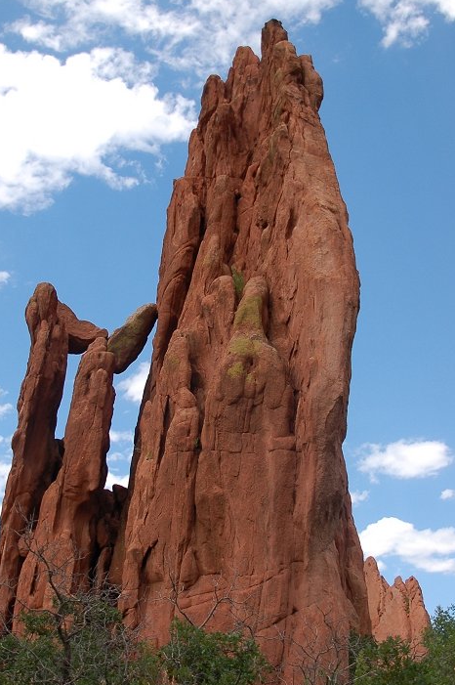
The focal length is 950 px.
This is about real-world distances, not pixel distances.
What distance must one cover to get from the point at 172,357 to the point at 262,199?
25.6 ft

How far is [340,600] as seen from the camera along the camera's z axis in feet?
91.9

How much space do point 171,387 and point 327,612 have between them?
1094 cm

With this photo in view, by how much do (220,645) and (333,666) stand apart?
156 inches

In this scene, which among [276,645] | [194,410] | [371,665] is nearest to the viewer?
[371,665]

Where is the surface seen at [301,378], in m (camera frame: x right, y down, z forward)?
(2.42, 1.19, 31.23)

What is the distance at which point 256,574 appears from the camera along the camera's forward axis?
94.6ft

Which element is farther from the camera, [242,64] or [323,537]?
[242,64]

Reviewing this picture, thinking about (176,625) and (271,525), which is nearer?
(176,625)

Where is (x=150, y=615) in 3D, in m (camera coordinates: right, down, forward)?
(-2.56, 9.10, 31.57)

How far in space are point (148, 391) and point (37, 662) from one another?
68.0ft

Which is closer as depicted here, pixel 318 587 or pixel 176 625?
pixel 176 625

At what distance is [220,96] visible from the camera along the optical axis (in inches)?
1794

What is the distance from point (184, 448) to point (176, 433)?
67 cm

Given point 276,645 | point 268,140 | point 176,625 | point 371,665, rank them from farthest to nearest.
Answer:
point 268,140
point 276,645
point 176,625
point 371,665

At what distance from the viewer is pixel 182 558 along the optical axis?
3111cm

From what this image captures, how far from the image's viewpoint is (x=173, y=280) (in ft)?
135

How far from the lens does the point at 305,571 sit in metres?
28.2

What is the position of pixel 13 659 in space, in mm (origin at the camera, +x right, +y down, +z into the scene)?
(-5153, 7604, 22697)

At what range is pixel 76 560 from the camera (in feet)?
122

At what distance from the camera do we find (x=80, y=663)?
19.6 meters

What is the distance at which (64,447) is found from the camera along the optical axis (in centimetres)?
4036

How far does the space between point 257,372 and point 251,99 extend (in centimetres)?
1707
